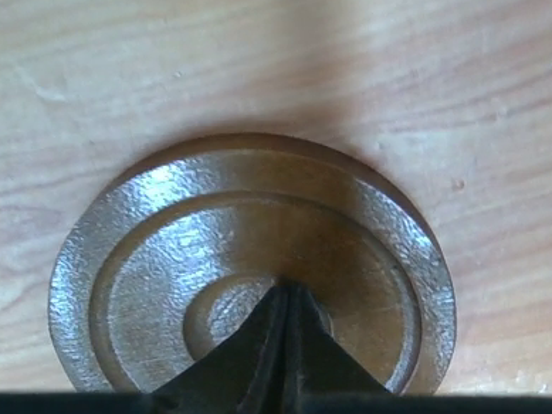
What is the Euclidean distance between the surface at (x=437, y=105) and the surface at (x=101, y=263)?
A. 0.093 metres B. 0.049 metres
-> A
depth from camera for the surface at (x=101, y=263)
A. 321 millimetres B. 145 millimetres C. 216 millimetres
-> B
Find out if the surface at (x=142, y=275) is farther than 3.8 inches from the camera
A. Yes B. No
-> A
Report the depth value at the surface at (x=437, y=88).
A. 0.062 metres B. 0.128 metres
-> B
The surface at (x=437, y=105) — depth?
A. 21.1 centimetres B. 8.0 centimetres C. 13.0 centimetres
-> C
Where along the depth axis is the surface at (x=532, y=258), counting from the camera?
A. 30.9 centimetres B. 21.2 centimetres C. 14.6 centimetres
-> C
